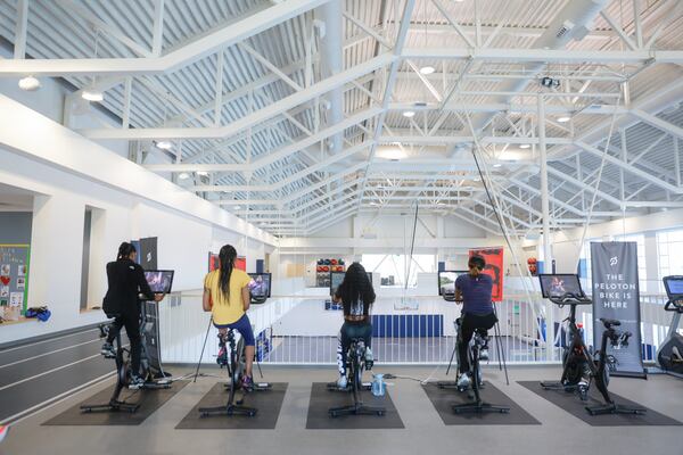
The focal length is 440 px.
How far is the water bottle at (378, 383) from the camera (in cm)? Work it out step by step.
Edge pixels: (378, 373), (378, 396)
Actual size ≈ 23.4 cm
Size in the image = 396 − 373 = 23 px
Depth = focal length × actual size / size in the image = 440 × 23.4 / 23 = 447.7 cm
